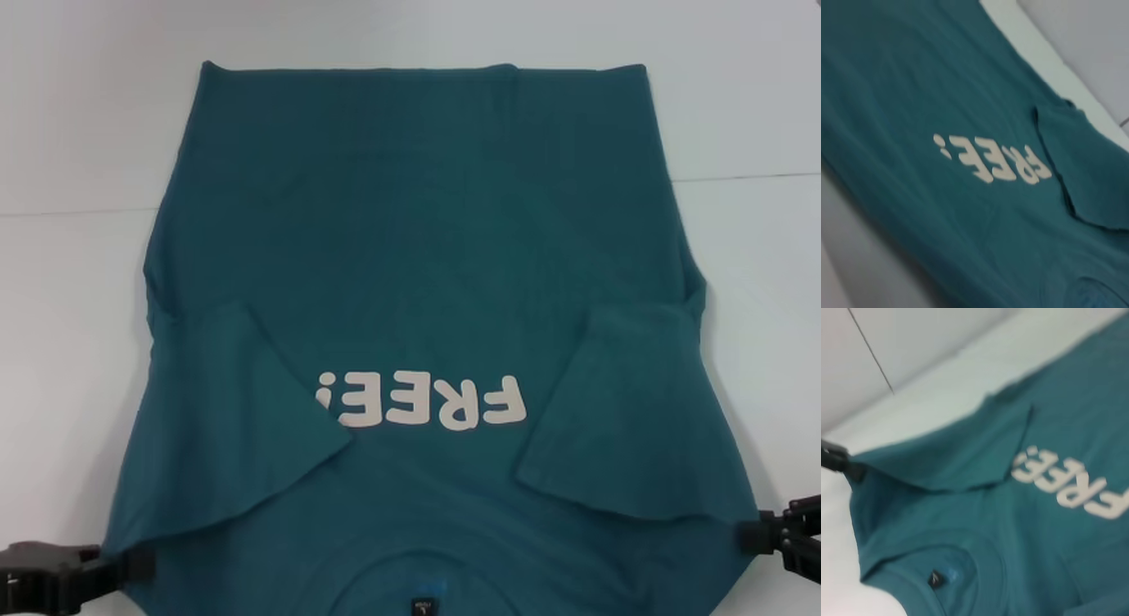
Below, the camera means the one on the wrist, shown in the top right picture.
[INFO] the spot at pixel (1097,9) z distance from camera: 93.1 cm
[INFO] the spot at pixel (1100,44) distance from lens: 93.0 cm
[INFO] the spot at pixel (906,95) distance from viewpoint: 36.6 cm
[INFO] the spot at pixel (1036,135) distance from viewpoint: 51.0 cm
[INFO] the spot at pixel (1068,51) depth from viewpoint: 97.3 cm
